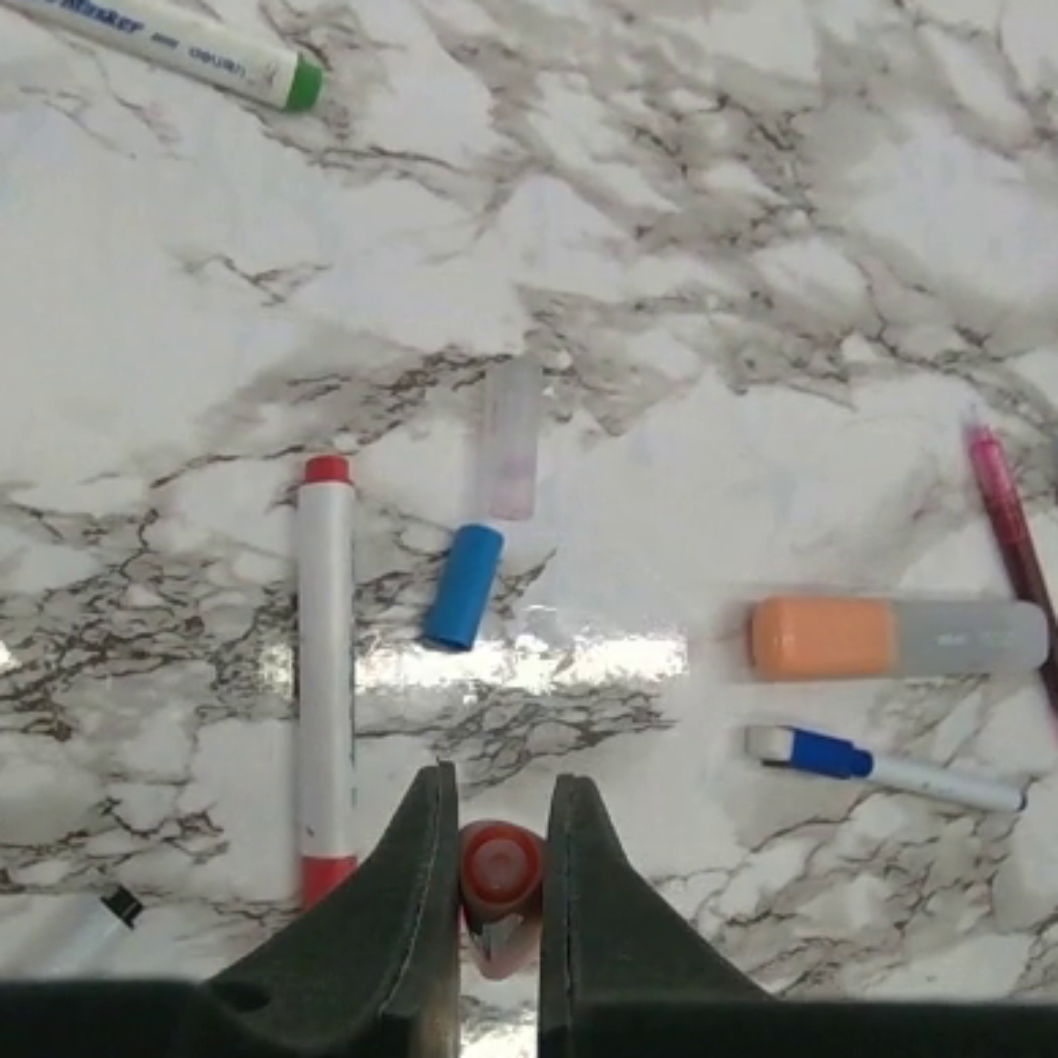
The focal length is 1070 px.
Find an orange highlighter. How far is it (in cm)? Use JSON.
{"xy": [898, 639], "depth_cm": 31.6}
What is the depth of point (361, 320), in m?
0.263
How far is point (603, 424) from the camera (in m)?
0.293
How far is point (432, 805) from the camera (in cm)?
12.7
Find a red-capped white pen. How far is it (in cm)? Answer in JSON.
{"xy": [325, 683], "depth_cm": 24.9}
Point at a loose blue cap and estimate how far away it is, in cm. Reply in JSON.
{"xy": [464, 584], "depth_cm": 26.3}
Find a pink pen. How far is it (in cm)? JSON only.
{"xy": [1026, 573], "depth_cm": 35.8}
